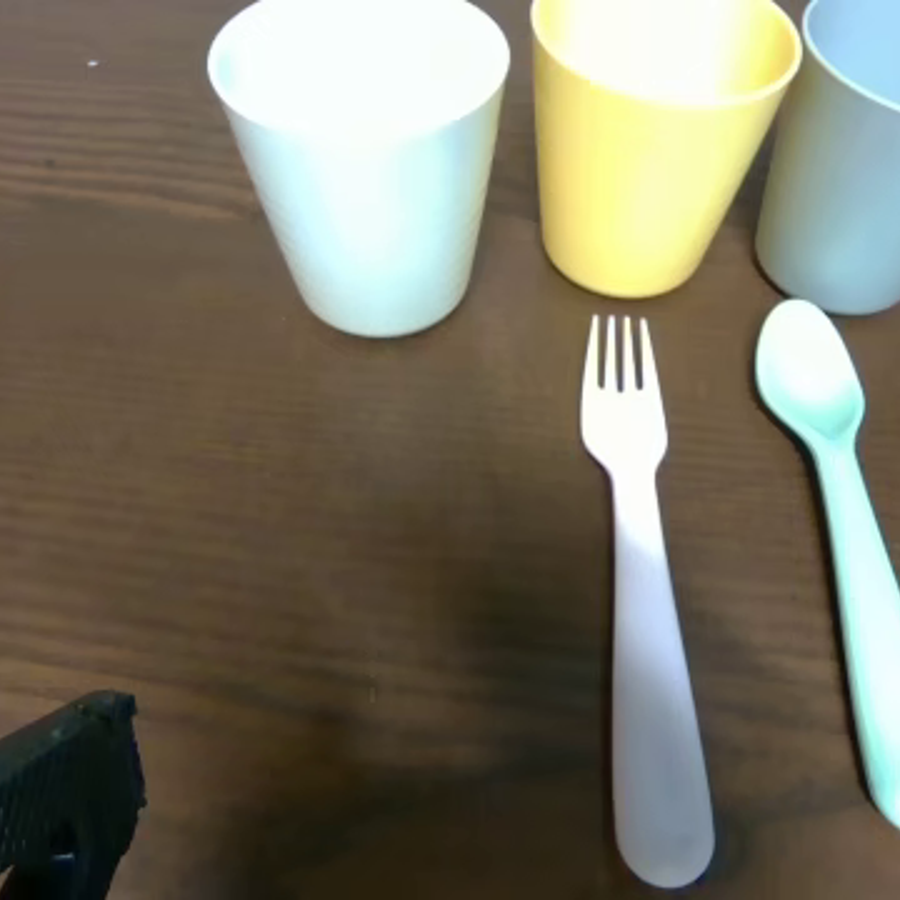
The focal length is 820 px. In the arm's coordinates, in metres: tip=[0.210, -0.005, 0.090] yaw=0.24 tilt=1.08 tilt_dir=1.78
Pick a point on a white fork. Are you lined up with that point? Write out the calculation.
White fork: at (656, 753)
Spot straight below the gripper: (480, 876)
Offset right in the image ≈ 0.041 m
Offset up in the image ≈ 0.026 m
Image right, in the arm's axes = (cos(yaw), sin(yaw)) = (cos(0.24), sin(0.24)) = (0.971, 0.238)
Image up, in the arm's axes = (-sin(yaw), cos(yaw)) = (-0.238, 0.971)
Move = offset right × image right + offset up × image up = 0.041 × (0.971, 0.238) + 0.026 × (-0.238, 0.971) = (0.034, 0.035) m
New position = tip + move = (0.210, -0.005) + (0.034, 0.035) = (0.244, 0.030) m
Length of the move = √(0.034² + 0.035²) = 0.049 m
Lined up (within 0.02 m)? 0.049 ≥ 0.02, so no
